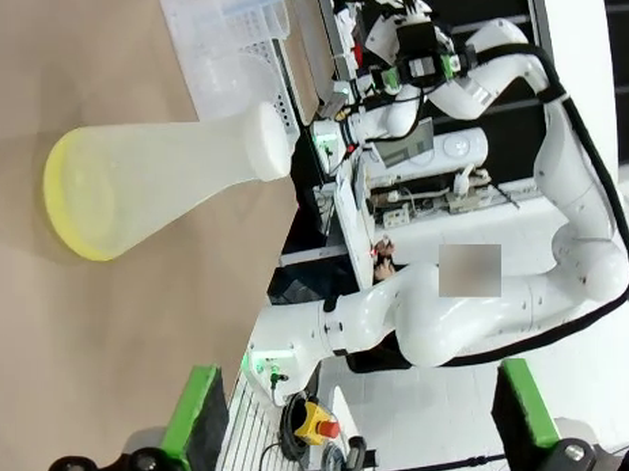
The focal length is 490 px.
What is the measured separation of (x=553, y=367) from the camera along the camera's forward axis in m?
3.008

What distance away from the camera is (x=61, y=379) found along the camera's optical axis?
0.296 meters

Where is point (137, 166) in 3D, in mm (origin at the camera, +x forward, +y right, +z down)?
(311, -118, -46)

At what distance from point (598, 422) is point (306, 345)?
255.2cm

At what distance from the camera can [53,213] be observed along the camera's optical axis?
1.041ft

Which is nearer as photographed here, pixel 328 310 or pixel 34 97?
pixel 34 97

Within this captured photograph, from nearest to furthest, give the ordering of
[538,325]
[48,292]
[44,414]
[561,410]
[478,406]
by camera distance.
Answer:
[44,414] → [48,292] → [538,325] → [561,410] → [478,406]

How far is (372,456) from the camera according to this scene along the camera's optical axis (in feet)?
4.144

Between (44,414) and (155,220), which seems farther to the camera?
(155,220)

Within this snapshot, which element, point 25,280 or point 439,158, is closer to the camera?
point 25,280

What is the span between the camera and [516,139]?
4690 millimetres

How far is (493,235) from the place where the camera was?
4.587m

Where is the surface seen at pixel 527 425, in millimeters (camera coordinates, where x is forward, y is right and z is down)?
(102, 50, 45)

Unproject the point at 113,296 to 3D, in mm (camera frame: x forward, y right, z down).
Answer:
(377, -165, 49)

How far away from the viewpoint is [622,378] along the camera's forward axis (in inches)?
105.95

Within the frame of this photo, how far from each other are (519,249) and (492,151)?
1148 millimetres

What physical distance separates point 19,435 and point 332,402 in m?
1.055

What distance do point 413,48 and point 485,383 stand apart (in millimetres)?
3014

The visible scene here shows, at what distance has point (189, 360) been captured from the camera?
471 millimetres

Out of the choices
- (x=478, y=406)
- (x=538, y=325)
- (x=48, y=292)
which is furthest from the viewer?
(x=478, y=406)

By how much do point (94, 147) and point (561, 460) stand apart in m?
0.330

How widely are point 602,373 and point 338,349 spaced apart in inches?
108.71

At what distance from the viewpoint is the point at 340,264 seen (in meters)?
2.454
